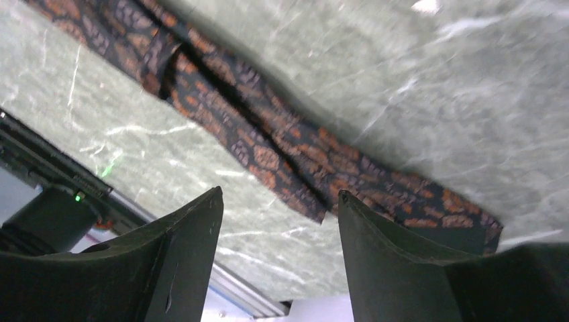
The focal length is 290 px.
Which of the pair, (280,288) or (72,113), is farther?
(280,288)

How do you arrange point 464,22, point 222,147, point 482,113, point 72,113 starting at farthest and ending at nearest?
point 72,113 > point 222,147 > point 482,113 > point 464,22

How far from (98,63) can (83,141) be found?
10.6 cm

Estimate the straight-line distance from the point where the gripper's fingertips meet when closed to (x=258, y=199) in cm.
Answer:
9.4

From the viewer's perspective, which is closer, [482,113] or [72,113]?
[482,113]

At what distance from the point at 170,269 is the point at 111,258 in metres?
0.03

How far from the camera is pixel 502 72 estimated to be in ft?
0.41

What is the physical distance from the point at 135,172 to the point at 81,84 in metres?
0.09

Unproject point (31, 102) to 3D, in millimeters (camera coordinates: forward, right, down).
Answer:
(249, -223, -49)

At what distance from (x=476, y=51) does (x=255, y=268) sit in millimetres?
294

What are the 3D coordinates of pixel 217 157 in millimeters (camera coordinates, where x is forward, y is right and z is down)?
(220, -54, -2)

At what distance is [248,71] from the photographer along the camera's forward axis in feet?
0.49

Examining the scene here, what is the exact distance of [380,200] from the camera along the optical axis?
0.19 meters

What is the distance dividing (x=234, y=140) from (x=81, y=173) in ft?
0.73

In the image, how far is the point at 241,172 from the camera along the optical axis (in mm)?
223

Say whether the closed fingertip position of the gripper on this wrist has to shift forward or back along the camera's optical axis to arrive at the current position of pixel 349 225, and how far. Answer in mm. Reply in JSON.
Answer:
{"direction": "back", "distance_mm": 36}

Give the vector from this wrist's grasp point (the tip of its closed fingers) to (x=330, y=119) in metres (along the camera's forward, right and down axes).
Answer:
(0.018, 0.029, -0.042)

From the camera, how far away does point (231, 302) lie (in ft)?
1.40

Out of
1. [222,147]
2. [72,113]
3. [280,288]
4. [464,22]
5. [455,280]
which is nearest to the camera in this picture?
[455,280]

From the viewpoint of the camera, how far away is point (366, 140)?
0.17 metres

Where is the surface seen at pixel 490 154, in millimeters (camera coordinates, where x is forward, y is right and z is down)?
(151, 105, -3)

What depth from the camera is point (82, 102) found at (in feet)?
0.75

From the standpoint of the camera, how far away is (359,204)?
0.384ft

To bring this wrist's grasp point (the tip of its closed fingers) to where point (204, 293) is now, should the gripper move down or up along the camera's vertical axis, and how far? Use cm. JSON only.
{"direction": "down", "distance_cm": 3.5}

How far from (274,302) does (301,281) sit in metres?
0.10

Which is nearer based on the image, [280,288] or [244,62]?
[244,62]

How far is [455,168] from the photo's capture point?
0.534 ft
